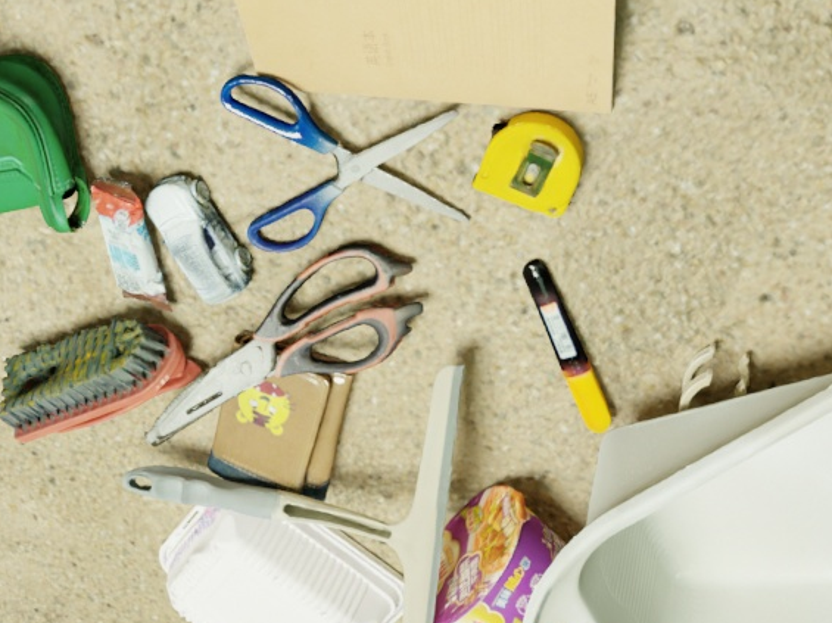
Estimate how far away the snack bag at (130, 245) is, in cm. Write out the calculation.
Edges: (111, 180), (148, 302)
Actual size across the view ≈ 8.5 cm
Size in pixels = √((148 - 111)² + (302 - 180)²) = 127 px
Focal length ≈ 1350 px
Distance from the camera = focal length · actual size / size in pixels = 1350 · 8.5 / 127 = 90.4 cm
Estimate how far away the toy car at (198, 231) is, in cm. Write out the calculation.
Edges: (162, 179), (235, 296)
Actual size across the view ≈ 9.0 cm
Size in pixels = √((235 - 162)² + (296 - 179)²) = 138 px
Distance from the camera = focal length · actual size / size in pixels = 1350 · 9.0 / 138 = 88.0 cm
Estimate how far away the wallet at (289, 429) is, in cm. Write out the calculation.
Edges: (343, 375), (314, 498)
Actual size across the view ≈ 8.8 cm
Size in pixels = √((343 - 314)² + (498 - 375)²) = 126 px
Distance from the camera = focal length · actual size / size in pixels = 1350 · 8.8 / 126 = 94.3 cm
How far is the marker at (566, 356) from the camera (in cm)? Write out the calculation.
Edges: (530, 261), (605, 431)
Actual size across the view ≈ 11.7 cm
Size in pixels = √((605 - 530)² + (431 - 261)²) = 186 px
Distance from the camera = focal length · actual size / size in pixels = 1350 · 11.7 / 186 = 84.9 cm
